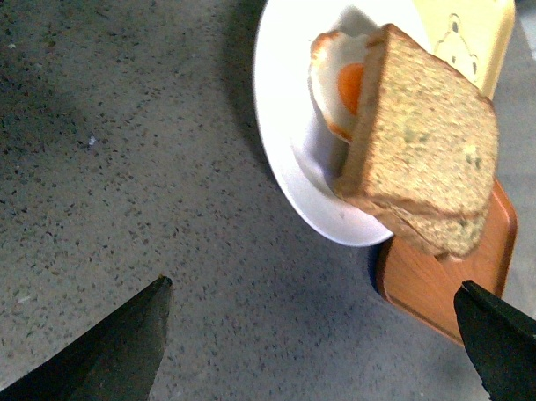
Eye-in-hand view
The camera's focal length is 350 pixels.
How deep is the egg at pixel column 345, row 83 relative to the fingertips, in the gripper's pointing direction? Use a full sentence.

Only counting the approach direction, the egg at pixel column 345, row 83 is forward of the fingertip plane by 18.0 centimeters.

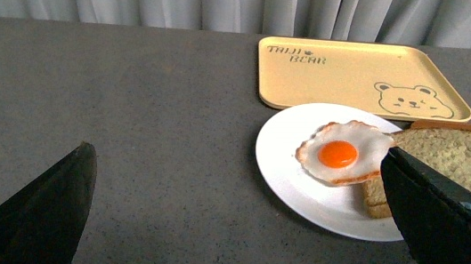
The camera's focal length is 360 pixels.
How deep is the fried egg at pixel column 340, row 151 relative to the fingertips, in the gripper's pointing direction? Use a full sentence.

Only counting the approach direction, the fried egg at pixel column 340, row 151 is forward of the fingertip plane by 23.7 centimeters.

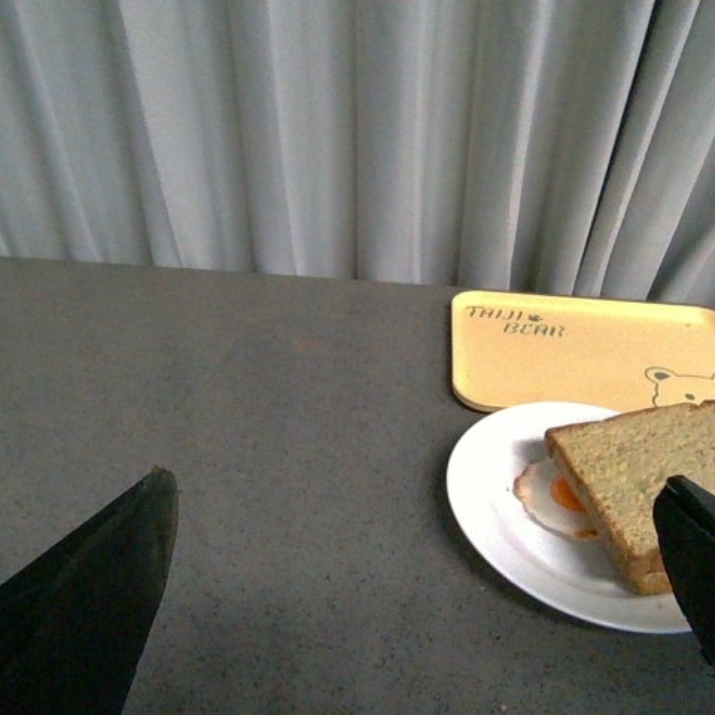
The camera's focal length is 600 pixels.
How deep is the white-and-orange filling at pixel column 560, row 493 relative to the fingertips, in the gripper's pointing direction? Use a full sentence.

Only counting the approach direction, the white-and-orange filling at pixel column 560, row 493 is forward of the fingertip plane by 23.4 centimeters.

